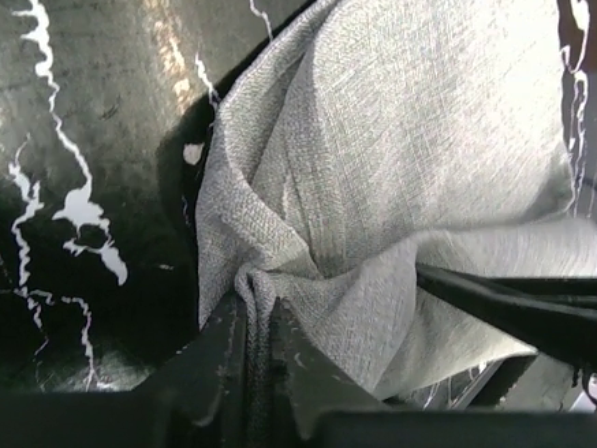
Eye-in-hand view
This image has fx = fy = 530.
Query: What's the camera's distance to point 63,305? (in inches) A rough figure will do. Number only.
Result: 5
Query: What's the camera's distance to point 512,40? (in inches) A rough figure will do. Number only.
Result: 9
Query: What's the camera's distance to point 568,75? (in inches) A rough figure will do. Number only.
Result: 11
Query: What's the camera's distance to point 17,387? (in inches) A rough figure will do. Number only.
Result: 4
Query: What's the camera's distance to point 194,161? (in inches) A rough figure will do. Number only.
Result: 5
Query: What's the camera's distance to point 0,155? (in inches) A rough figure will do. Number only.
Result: 4
